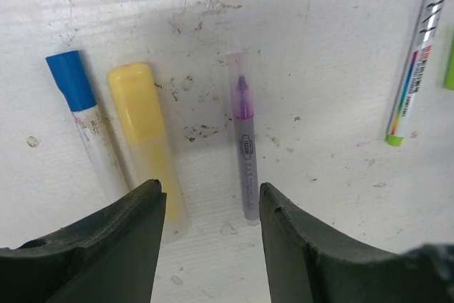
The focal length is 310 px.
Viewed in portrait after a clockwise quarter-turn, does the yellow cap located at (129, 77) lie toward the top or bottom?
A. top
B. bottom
A
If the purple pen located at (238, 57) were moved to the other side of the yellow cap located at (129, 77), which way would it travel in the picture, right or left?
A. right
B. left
B
